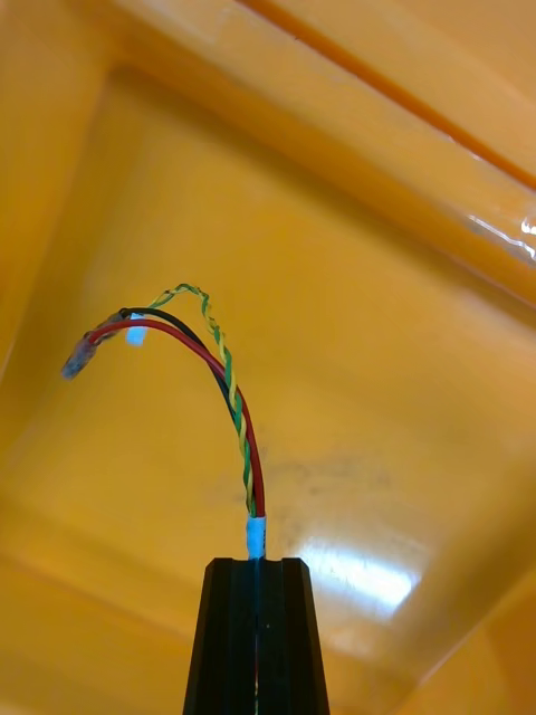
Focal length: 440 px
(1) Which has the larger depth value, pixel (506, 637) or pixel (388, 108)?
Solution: pixel (506, 637)
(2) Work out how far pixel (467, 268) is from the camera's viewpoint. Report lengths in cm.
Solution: 19.2
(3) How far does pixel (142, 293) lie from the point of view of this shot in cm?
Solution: 20.3
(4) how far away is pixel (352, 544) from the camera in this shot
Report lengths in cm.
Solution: 24.4
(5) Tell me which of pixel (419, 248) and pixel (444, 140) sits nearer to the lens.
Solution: pixel (444, 140)
